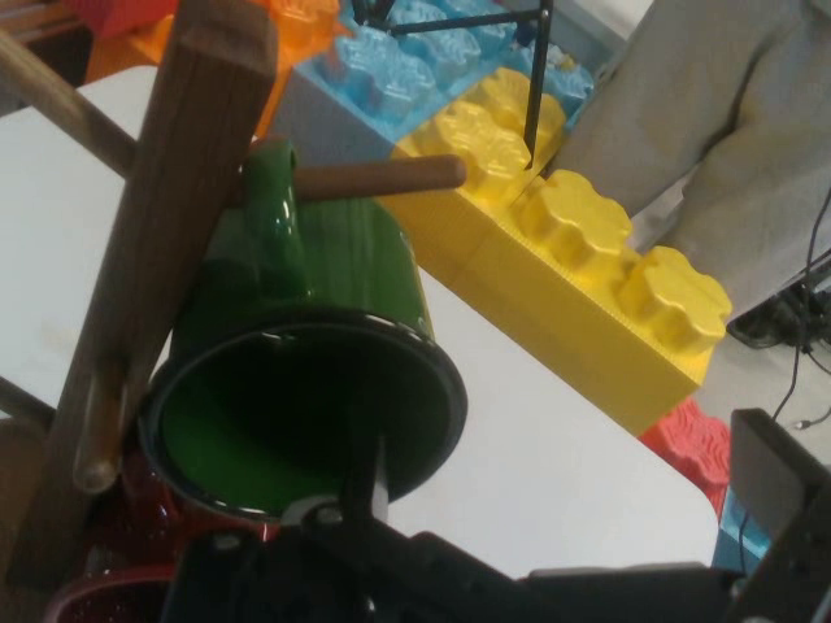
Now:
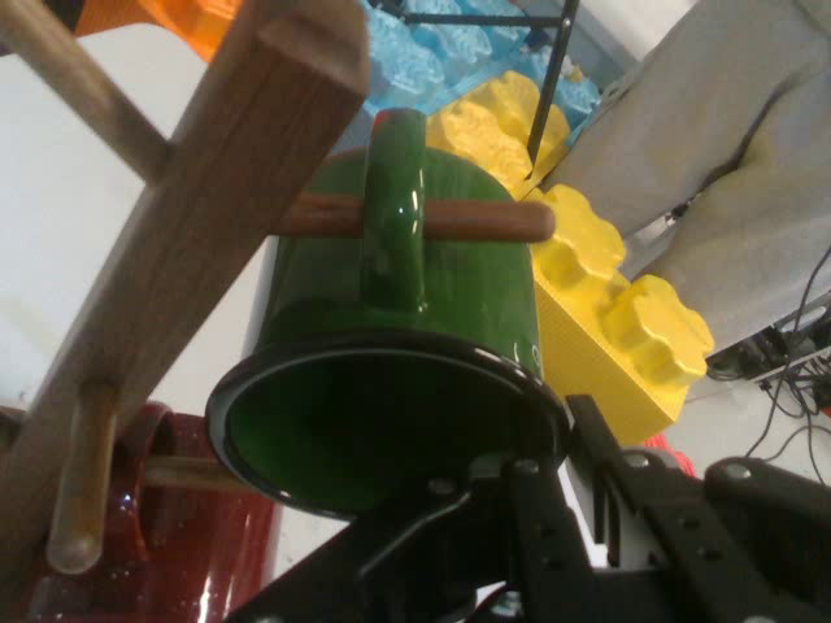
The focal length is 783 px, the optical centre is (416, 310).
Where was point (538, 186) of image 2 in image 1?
[540, 174]
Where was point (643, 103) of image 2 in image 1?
[632, 81]
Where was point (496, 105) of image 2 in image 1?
[490, 102]
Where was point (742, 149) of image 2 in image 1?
[733, 114]
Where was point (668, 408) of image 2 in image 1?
[692, 372]
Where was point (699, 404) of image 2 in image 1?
[739, 373]
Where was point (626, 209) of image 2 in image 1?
[629, 186]
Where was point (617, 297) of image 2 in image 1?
[630, 271]
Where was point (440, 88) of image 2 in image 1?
[434, 93]
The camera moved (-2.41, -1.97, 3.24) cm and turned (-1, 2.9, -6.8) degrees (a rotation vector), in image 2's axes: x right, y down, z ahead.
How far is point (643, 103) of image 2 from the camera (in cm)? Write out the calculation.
Same point in image 1: (632, 81)
Lens distortion: small
Without the rotation = (632, 81) rotated by (1, -2.9, 6.8) degrees = (617, 94)
Disparity in x = 617 − 643 = -26 px
Pixels from centre = 617 − 416 = 201 px
Depth = (focal length × move right − pixels from centre × move ahead) ÷ disparity = (783 × (-2.41) − 201 × 3.24) ÷ (-26) = (-1887.03 − 651.24) ÷ (-26) = -2538.27 ÷ (-26) = 97.6 cm
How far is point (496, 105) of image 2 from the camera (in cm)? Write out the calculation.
Same point in image 1: (490, 102)
Lens distortion: small
Without the rotation = (490, 102) rotated by (1, -2.9, 6.8) degrees = (475, 96)
Disparity in x = 475 − 496 = -21 px
Pixels from centre = 475 − 416 = 59 px
Depth = (focal length × move right − pixels from centre × move ahead) ÷ disparity = (783 × (-2.41) − 59 × 3.24) ÷ (-21) = (-1887.03 − 191.16) ÷ (-21) = -2078.19 ÷ (-21) = 99.0 cm
